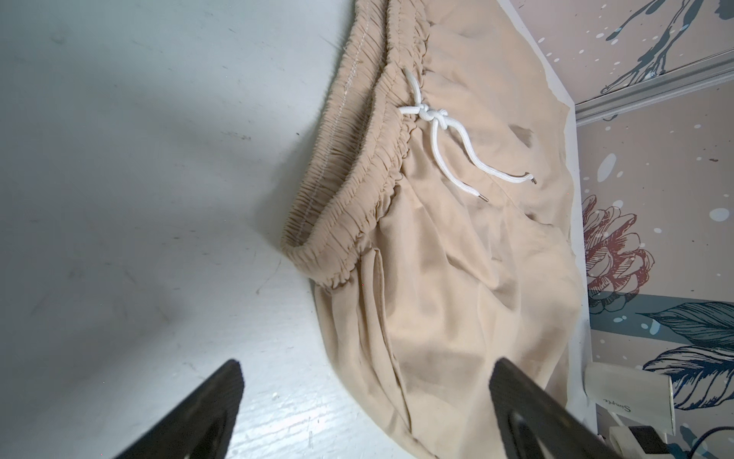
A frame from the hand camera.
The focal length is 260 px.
Input: how much further back is the spot at (651, 402) compared to the spot at (506, 192)
(A) 9.1 centimetres
(B) 13.3 centimetres
Output: B
Input: Camera distance of the spot at (507, 389)?
(A) 5.7 centimetres
(B) 8.1 centimetres
(C) 3.9 centimetres
Output: B
Input: Estimate the camera's range to the spot at (489, 159).
(A) 7.7 centimetres
(B) 14.0 centimetres
(C) 4.2 centimetres
(D) 25.7 centimetres
Output: D
Input: Straight-line distance, the spot at (489, 159) to the spot at (651, 402)?
(A) 50.7 centimetres
(B) 26.7 centimetres
(C) 96.3 centimetres
Output: A
Input: What is the true 3D distance from the spot at (610, 51) to the spot at (184, 110)?
(A) 131.4 centimetres
(B) 42.1 centimetres
(C) 74.4 centimetres
(D) 23.9 centimetres
Output: C
